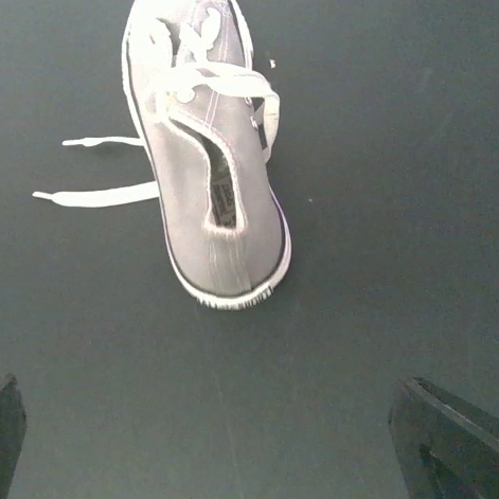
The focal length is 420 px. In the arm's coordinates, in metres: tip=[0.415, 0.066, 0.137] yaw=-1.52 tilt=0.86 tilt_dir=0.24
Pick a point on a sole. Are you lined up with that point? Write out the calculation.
Sole: at (245, 301)
Spot straight below the gripper: (261, 413)
Error right in the image ≈ -0.003 m
Error up in the image ≈ 0.053 m
Image right, in the arm's axes = (cos(yaw), sin(yaw)) = (cos(-1.52), sin(-1.52)) = (0.051, -0.999)
Image up, in the arm's axes = (-sin(yaw), cos(yaw)) = (0.999, 0.051)
Move = error right × image right + error up × image up = -0.003 × (0.051, -0.999) + 0.053 × (0.999, 0.051) = (0.053, 0.006) m
New position = tip + move = (0.415, 0.066) + (0.053, 0.006) = (0.468, 0.072) m
Distance to move = √(0.053² + 0.006²) = 0.053 m
Lined up (within 0.02 m)? 0.053 ≥ 0.02, so no
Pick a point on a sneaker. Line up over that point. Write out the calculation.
Sneaker: at (193, 85)
Spot straight below the gripper: (261, 413)
Error right in the image ≈ -0.017 m
Error up in the image ≈ 0.147 m
Image right, in the arm's axes = (cos(yaw), sin(yaw)) = (cos(-1.52), sin(-1.52)) = (0.051, -0.999)
Image up, in the arm's axes = (-sin(yaw), cos(yaw)) = (0.999, 0.051)
Move = error right × image right + error up × image up = -0.017 × (0.051, -0.999) + 0.147 × (0.999, 0.051) = (0.146, 0.024) m
New position = tip + move = (0.415, 0.066) + (0.146, 0.024) = (0.561, 0.090) m
Distance to move = √(0.146² + 0.024²) = 0.148 m
Lined up before the move (within 0.02 m)? 0.148 ≥ 0.02, so no
